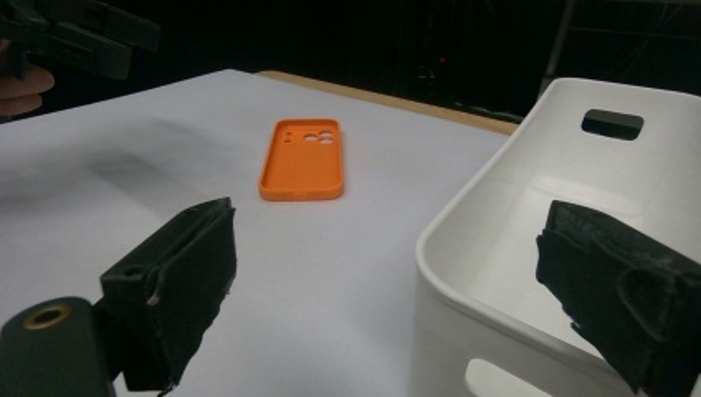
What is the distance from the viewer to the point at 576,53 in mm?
1501

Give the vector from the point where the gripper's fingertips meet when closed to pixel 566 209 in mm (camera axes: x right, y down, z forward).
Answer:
(42, -4, -28)

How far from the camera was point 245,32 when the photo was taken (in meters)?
1.365

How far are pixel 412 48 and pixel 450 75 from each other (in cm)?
41.2

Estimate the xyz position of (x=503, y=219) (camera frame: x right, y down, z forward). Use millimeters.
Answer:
(115, 16, 270)

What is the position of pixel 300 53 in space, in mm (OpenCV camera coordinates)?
(-224, -648, 1615)

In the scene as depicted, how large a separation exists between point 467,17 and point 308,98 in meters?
1.514

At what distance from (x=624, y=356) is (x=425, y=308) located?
5.7cm

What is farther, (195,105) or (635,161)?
(195,105)

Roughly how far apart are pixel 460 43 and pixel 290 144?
67.96 inches

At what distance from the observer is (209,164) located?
366 mm

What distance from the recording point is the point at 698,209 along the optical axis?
8.64 inches

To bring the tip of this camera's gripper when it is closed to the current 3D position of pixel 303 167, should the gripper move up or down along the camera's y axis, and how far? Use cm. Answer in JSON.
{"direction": "up", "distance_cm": 3.6}

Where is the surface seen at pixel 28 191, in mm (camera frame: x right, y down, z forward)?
(-292, -6, 325)

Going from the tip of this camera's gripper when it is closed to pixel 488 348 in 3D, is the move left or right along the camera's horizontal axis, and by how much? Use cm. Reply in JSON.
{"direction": "right", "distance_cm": 3.1}

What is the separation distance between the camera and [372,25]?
59.38 inches

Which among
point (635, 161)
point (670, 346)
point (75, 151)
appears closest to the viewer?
point (670, 346)

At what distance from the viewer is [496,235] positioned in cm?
26.0

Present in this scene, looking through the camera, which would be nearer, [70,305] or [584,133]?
[70,305]

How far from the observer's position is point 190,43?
3.856ft

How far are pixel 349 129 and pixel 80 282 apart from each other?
0.998 feet

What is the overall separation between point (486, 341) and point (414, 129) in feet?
1.188

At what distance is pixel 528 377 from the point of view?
10.0 cm

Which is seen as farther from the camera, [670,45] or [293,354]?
[670,45]

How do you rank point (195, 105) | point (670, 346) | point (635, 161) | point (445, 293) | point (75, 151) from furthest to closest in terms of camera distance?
point (195, 105) > point (75, 151) > point (635, 161) > point (445, 293) > point (670, 346)

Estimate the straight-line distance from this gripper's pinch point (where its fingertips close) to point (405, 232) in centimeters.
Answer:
16.8

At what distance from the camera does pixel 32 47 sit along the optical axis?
0.219 meters
